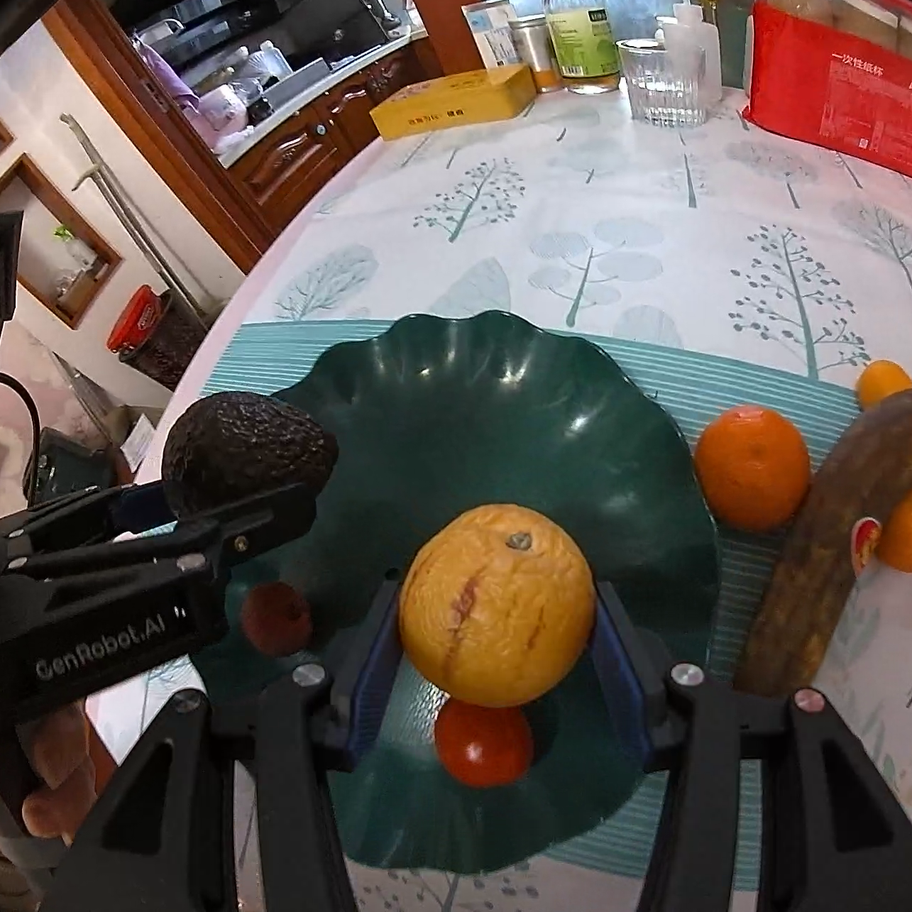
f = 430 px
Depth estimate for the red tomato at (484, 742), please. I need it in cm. 11.8 cm
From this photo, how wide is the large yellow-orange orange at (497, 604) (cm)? 5.0 cm
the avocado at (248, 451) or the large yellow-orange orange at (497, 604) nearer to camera The large yellow-orange orange
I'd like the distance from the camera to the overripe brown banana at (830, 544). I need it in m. 0.107 m
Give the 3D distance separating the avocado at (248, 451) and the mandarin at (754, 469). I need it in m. 0.169 m
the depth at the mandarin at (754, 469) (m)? 0.126 m
